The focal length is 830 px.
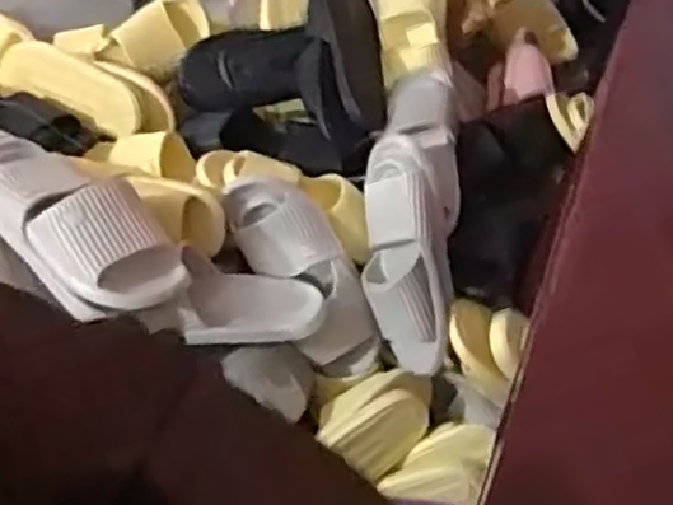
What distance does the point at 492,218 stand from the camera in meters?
1.104

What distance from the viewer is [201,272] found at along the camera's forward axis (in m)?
0.946

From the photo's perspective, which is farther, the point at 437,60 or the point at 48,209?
the point at 437,60

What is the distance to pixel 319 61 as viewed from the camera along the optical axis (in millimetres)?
1246

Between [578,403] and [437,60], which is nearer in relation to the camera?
[578,403]

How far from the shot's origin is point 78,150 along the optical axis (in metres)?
1.110

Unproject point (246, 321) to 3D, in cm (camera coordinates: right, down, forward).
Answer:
(-9.9, 7.8, 94.9)

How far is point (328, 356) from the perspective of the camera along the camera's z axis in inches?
42.01

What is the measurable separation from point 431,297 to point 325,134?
0.323 metres

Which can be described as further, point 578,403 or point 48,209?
point 48,209

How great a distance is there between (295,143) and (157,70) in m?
0.250

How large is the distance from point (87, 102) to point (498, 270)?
62.2 centimetres

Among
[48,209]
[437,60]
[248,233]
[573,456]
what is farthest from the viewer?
[437,60]

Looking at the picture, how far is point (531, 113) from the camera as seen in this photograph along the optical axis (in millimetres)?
1262

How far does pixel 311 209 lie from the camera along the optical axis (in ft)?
3.361

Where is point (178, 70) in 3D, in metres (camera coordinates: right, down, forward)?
(-0.229, -0.268, 1.248)

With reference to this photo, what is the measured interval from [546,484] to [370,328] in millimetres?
485

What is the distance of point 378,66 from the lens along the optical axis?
48.10 inches

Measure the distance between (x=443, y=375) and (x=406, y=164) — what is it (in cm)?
29.2

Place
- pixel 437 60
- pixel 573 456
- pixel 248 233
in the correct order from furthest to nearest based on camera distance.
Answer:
pixel 437 60 > pixel 248 233 > pixel 573 456

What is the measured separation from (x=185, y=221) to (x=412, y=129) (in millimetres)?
327

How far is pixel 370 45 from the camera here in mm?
1228

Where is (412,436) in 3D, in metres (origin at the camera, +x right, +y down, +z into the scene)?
(0.093, 0.220, 0.984)
